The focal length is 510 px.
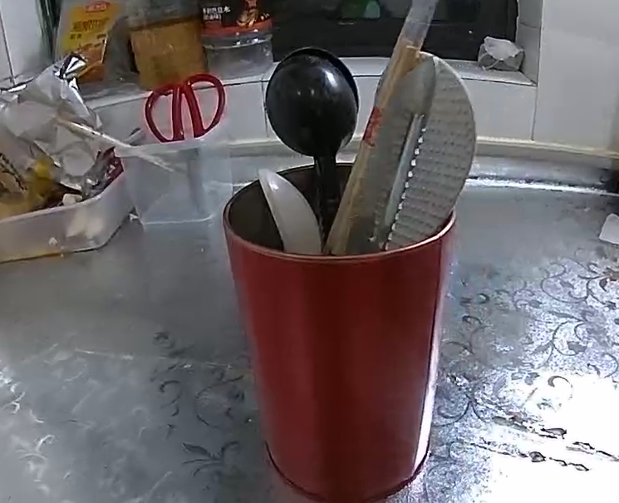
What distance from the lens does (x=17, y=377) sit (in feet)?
1.06

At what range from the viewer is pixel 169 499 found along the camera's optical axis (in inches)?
9.06

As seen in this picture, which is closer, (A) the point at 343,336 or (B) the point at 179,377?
(A) the point at 343,336

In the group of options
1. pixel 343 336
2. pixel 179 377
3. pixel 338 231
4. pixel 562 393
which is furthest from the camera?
pixel 179 377

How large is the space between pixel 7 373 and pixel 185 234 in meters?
0.21

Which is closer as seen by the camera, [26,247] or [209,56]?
[26,247]

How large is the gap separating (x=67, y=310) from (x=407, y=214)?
1.058 feet

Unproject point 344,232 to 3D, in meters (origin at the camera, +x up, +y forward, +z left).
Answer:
(0.007, 0.195, -0.013)

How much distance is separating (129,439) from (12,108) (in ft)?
1.34

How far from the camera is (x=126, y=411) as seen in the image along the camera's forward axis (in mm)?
288

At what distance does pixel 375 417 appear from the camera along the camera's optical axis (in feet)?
0.65

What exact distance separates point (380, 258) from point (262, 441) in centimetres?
14.9

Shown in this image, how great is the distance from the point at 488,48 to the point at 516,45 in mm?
78

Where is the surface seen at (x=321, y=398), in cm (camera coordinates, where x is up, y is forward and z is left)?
(-5.7, 19.3, -0.4)

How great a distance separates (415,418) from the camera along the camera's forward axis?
210 millimetres

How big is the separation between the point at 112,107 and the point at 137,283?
0.821 feet

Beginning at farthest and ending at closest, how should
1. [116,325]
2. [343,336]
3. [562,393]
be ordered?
[116,325] → [562,393] → [343,336]

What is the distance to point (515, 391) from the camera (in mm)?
279

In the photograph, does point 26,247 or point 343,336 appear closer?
point 343,336

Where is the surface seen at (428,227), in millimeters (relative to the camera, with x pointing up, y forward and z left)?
(9, 177, -41)

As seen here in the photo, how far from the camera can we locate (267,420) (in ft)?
0.74

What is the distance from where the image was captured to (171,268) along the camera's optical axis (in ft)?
1.42

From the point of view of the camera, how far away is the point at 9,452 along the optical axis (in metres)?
0.26
